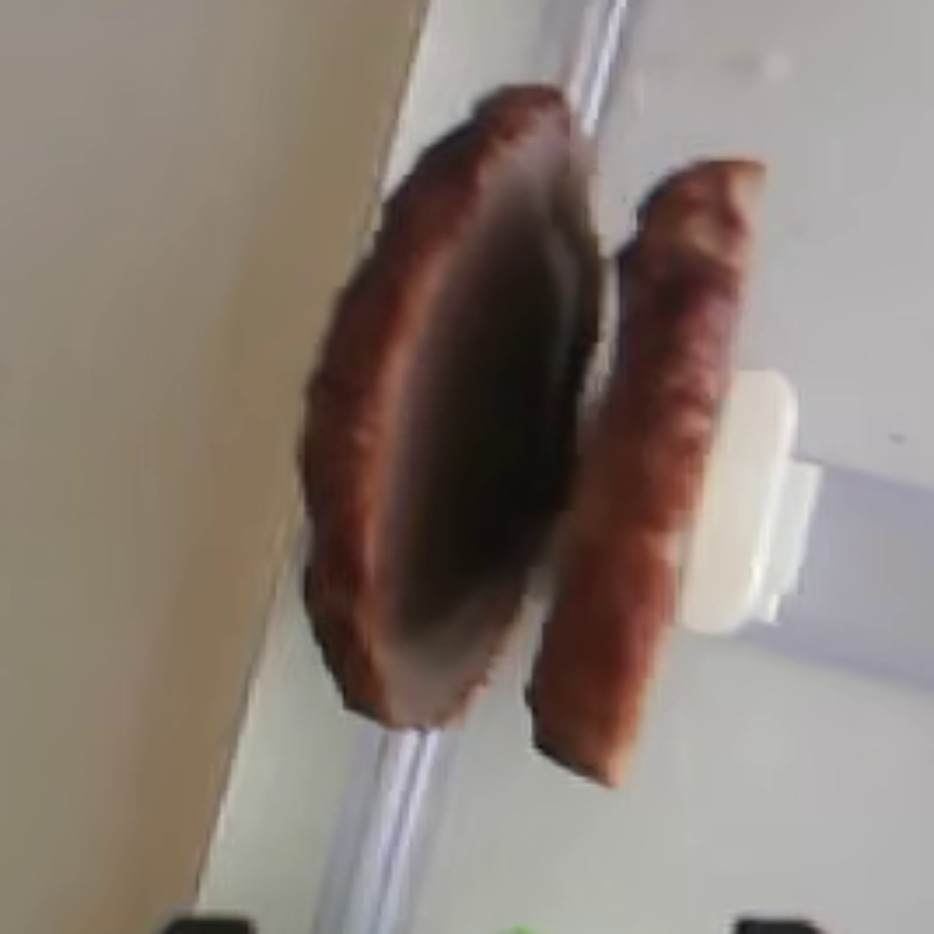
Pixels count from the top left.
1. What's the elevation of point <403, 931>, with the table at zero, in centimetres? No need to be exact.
It's 0 centimetres up.
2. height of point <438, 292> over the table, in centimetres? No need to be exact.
It's 9 centimetres up.
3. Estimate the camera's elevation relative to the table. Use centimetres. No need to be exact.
The camera is at 30 centimetres.
